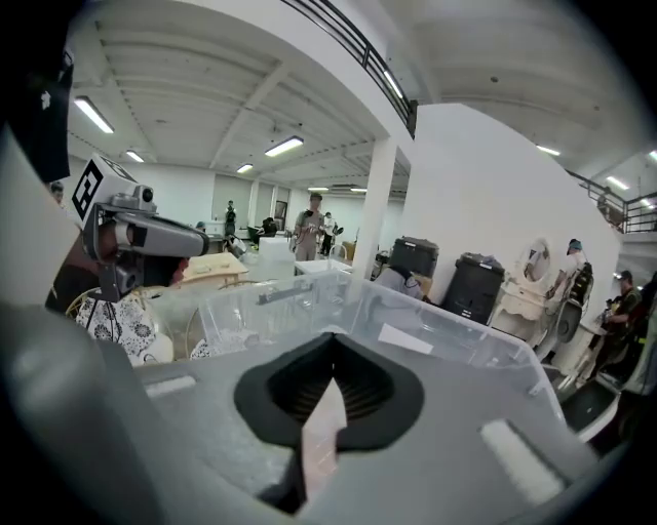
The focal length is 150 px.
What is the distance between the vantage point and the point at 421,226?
7.545 feet

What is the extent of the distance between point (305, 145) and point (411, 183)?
87.83 inches

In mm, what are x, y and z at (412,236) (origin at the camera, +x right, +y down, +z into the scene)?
(1341, -366, 2411)

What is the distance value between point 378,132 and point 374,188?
74.3 centimetres

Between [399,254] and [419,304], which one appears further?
[399,254]

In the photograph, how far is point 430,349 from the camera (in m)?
0.34

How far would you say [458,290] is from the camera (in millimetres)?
1470

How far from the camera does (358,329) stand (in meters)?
0.49

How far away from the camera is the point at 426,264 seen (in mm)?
1743

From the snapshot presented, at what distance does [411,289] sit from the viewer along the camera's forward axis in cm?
135.5

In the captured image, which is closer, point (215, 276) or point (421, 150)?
point (215, 276)

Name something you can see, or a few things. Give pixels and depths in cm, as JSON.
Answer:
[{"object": "bin", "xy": [308, 298], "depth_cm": 46.0}]

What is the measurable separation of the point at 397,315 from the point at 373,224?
170.9cm

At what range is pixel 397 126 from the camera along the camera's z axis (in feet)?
5.50

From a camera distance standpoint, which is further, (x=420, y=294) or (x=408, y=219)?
(x=408, y=219)

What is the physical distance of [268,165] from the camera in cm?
425.5

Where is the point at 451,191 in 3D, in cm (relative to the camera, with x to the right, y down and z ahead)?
(184.2, -103.7, 193.9)

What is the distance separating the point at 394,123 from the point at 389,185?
88.1cm
